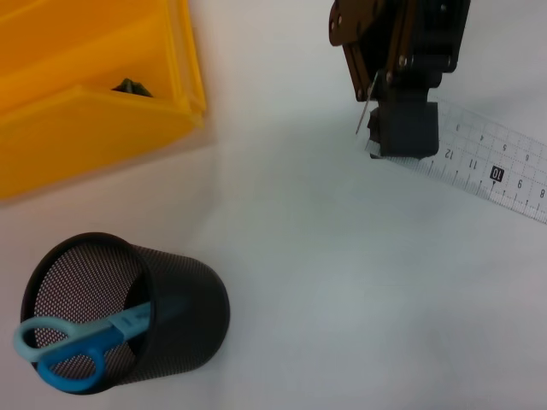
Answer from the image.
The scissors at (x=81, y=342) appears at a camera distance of 0.28 metres.
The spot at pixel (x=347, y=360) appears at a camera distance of 0.32 metres.
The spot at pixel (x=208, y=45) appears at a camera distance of 0.40 metres.
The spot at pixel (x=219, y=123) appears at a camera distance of 0.39 metres.
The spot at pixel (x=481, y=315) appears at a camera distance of 0.30 metres.
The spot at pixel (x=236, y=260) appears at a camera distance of 0.36 metres.
